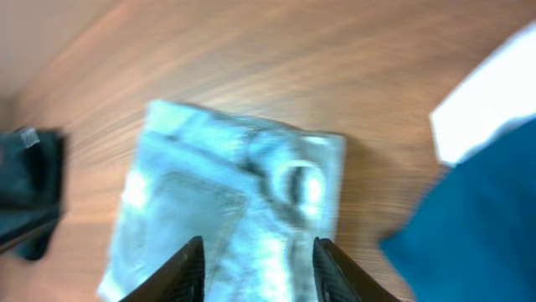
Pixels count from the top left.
Quick one: fingertip distance to the navy cloth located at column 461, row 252?
0.127m.
